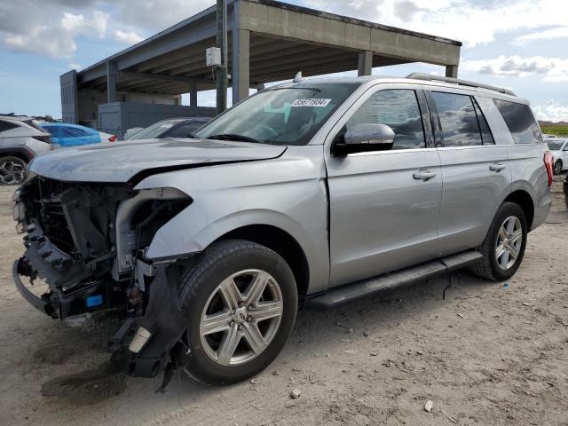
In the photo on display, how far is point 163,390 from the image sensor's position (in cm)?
254

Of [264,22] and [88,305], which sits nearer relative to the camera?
[88,305]

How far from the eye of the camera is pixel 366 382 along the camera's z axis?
2934 mm

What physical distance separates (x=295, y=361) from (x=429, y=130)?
2108 mm

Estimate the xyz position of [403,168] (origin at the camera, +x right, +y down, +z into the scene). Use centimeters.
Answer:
(88, -33, 352)

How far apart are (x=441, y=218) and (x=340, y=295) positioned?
47.9 inches

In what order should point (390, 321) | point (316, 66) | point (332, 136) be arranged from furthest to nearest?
1. point (316, 66)
2. point (390, 321)
3. point (332, 136)

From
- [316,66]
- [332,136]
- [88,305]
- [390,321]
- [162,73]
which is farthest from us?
[162,73]

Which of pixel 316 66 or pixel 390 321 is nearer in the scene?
pixel 390 321

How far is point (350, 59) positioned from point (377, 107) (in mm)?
19708

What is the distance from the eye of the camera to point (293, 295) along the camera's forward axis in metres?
2.96

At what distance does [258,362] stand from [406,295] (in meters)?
2.02

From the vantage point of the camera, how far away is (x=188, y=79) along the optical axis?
104 ft

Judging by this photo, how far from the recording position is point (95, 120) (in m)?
35.4

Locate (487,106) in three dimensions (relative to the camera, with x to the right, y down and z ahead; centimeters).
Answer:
(194, -101, 454)

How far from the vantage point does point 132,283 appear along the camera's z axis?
2.57 m

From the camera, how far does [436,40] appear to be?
20.3 metres

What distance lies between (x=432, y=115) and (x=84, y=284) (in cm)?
291

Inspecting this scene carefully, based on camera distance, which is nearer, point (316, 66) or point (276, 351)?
point (276, 351)

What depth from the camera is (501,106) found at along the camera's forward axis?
186 inches

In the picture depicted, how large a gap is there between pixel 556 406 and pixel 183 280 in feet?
7.28

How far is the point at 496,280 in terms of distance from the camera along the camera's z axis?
15.8ft

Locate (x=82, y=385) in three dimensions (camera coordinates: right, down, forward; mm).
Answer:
(-1196, 1023, 2820)
